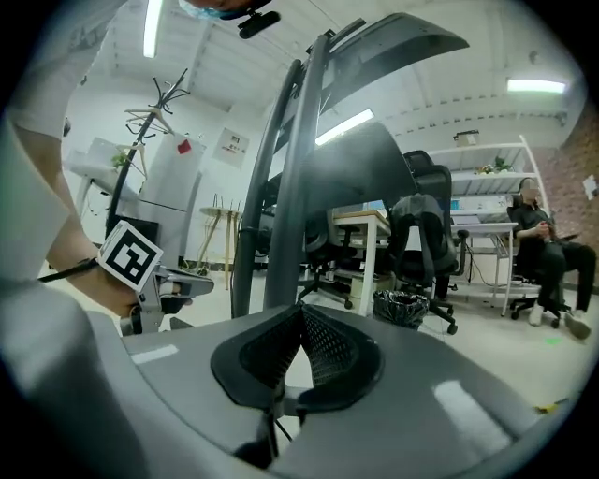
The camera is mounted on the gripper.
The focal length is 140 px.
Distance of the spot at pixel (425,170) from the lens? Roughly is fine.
68 cm.
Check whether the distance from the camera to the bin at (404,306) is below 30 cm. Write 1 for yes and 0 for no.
0
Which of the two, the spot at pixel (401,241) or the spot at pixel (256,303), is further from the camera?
The spot at pixel (256,303).
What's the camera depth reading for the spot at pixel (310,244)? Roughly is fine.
107 cm.
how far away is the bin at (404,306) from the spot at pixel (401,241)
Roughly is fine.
57 cm.
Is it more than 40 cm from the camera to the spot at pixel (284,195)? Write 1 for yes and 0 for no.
0
